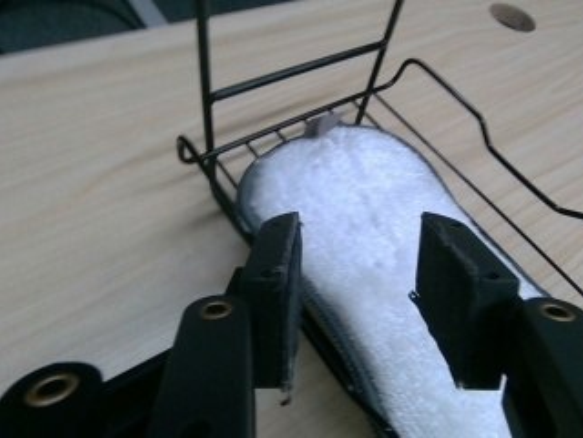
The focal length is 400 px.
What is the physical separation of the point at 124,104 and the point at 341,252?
0.529ft

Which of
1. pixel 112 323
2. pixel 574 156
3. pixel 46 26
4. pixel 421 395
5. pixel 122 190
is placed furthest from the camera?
pixel 46 26

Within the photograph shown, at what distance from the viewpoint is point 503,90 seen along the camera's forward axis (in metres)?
0.304

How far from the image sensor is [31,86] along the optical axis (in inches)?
9.36

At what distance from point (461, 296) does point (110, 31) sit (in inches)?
55.22

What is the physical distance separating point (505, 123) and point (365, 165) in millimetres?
161

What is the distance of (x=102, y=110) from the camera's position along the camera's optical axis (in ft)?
0.771

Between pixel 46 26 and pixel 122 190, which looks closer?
pixel 122 190

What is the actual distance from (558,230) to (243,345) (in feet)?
0.811

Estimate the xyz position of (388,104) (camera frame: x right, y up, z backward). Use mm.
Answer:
(69, 81, -274)

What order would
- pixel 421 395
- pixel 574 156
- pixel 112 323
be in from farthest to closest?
pixel 574 156 → pixel 112 323 → pixel 421 395

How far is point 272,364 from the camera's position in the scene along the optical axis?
0.076 m

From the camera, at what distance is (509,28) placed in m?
0.357

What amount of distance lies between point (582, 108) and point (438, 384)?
30.3 cm

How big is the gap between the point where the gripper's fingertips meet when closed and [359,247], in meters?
0.059

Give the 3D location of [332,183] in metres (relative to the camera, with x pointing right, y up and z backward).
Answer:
(0.020, 0.017, -0.185)

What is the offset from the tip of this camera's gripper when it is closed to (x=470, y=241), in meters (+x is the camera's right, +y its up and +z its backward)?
(0.019, 0.001, 0.028)

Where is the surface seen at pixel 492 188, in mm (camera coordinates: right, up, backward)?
(131, 20, -246)

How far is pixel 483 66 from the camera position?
1.041 ft

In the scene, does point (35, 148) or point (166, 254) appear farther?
point (35, 148)

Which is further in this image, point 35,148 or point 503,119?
point 503,119

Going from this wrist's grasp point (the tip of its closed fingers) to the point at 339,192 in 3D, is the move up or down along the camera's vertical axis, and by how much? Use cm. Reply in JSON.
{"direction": "up", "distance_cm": 1.9}

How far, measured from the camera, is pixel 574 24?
1.254 feet

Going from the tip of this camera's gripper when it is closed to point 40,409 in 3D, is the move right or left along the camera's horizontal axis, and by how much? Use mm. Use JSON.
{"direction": "left", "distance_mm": 53}

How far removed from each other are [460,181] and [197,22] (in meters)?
0.182

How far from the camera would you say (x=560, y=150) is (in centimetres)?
27.5

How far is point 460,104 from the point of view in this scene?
0.285 m
